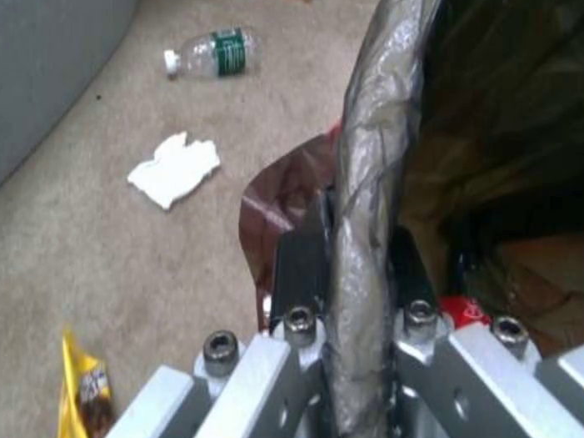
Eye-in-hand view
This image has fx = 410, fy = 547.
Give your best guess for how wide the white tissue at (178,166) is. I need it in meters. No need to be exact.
0.11
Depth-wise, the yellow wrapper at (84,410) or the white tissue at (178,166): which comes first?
yellow wrapper
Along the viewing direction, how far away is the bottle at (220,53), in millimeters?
765
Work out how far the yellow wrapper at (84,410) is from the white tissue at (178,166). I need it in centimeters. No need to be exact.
30
